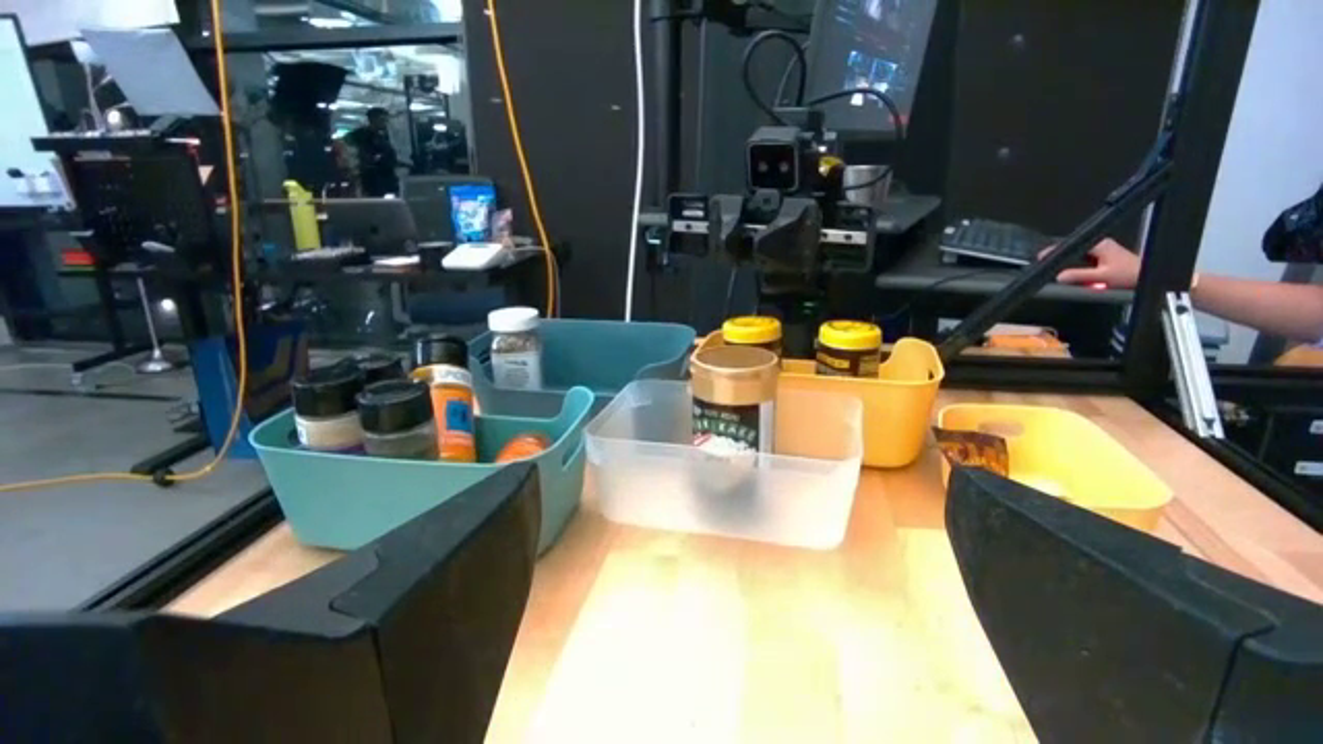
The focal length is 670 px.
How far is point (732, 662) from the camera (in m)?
0.34
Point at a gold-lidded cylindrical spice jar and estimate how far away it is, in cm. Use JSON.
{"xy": [736, 370], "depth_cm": 43.7}
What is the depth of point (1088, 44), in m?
2.27
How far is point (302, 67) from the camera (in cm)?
318.7
